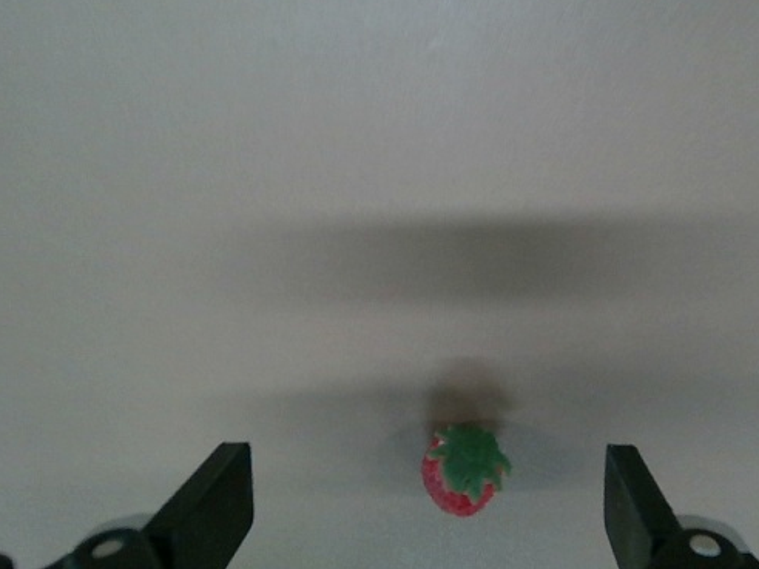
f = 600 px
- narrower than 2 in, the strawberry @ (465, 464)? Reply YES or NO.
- YES
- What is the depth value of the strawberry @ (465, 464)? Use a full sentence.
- Seen from the camera, the strawberry @ (465, 464) lies at a depth of 8.2 in.
